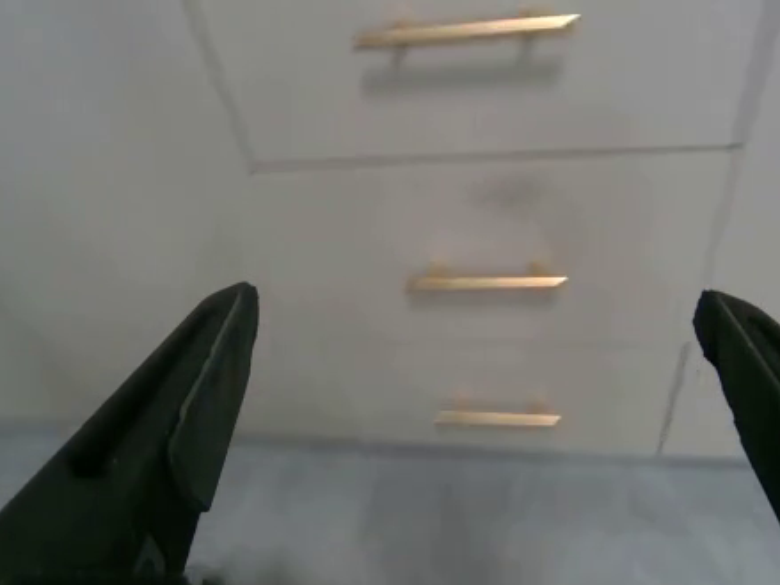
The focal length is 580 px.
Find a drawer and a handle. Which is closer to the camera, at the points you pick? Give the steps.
Drawer: pixel (347, 230), depth ≈ 55.1 cm
Handle: pixel (402, 34), depth ≈ 40.7 cm
Comparison: 40.7 < 55.1
Answer: handle
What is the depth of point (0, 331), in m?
0.759
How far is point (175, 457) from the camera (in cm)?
9.3
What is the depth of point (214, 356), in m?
0.110
